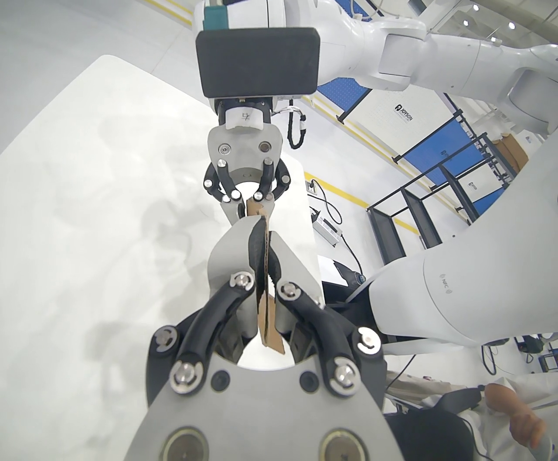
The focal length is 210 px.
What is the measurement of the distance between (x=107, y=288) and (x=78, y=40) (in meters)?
1.95

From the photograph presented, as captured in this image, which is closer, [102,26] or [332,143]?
[102,26]

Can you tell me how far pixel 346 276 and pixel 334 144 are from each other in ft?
7.07

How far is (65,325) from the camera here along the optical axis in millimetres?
220

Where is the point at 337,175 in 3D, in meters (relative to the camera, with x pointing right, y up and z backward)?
(0.758, 0.632, -2.237)

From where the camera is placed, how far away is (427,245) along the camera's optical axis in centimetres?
159.0

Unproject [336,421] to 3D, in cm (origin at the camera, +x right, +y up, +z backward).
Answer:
(1.7, -4.6, -4.9)

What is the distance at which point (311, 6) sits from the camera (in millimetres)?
224

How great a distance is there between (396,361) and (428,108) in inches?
135.39

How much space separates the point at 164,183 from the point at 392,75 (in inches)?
17.26

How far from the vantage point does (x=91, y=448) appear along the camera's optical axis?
0.18 meters

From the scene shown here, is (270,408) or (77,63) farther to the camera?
(77,63)

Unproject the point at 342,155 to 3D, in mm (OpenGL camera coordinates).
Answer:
(947, 981, -2575)

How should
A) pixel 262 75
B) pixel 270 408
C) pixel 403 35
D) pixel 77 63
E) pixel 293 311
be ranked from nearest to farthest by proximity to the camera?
pixel 270 408, pixel 293 311, pixel 262 75, pixel 403 35, pixel 77 63

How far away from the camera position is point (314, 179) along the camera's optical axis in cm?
195.0

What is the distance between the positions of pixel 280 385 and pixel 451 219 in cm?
485.5

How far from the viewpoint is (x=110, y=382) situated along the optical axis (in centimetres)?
22.0

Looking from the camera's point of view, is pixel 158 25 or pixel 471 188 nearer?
pixel 158 25

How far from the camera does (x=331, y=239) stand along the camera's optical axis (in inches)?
62.29

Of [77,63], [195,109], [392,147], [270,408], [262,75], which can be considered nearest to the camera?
[270,408]

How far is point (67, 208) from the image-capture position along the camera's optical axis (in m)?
0.27

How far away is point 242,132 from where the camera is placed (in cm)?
20.1

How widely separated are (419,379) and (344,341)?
1.08m
